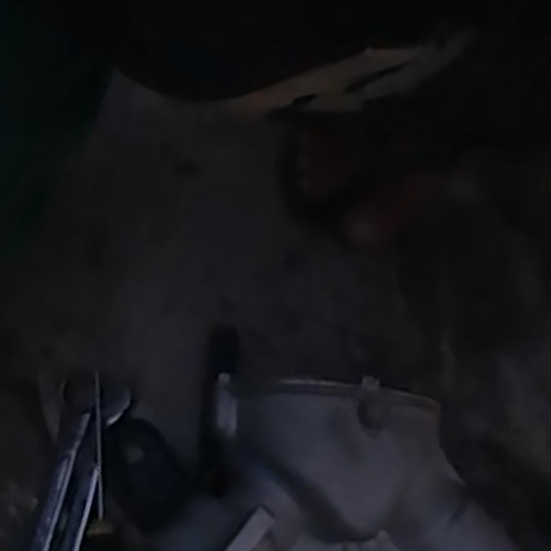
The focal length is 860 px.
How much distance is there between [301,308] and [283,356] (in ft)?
0.11

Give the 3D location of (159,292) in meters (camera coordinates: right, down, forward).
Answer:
(-0.073, 0.011, 0.535)

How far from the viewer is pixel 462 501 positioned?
409mm

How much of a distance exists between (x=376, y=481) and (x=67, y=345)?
22.6cm

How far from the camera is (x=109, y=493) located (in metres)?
0.46

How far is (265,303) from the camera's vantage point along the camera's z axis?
1.756 feet

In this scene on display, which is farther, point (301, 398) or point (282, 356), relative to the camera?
point (282, 356)

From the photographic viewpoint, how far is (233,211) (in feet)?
1.84

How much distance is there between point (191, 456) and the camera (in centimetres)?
48.3

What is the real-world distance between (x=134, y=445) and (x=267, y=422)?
0.14 meters

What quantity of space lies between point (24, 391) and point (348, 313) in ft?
0.66

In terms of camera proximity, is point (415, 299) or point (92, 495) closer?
point (92, 495)

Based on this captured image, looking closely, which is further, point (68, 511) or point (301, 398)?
point (68, 511)

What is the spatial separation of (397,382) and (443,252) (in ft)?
0.31

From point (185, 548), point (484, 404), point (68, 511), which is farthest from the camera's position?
point (484, 404)

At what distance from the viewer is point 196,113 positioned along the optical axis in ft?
1.98

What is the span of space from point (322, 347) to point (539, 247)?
6.25 inches

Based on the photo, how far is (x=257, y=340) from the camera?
523mm

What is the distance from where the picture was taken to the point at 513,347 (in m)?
0.54

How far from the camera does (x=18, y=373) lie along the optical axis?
0.50 meters

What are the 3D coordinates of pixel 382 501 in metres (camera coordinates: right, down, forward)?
(0.045, 0.095, 0.371)

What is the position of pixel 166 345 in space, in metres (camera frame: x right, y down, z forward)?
(-0.067, 0.042, 0.520)

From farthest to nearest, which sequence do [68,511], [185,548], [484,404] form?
1. [484,404]
2. [68,511]
3. [185,548]
